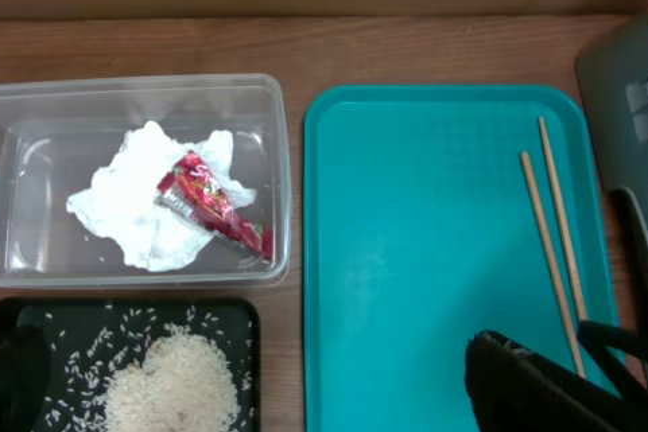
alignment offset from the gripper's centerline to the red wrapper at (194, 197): Left: 0.06 m, down: 0.12 m.
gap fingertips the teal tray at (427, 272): 0.40 m.
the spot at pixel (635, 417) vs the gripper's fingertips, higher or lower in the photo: Lower.
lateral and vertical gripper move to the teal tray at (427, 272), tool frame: Right: 0.17 m, down: 0.20 m.
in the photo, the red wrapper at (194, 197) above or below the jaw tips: Above.
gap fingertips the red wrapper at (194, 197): 0.34 m.
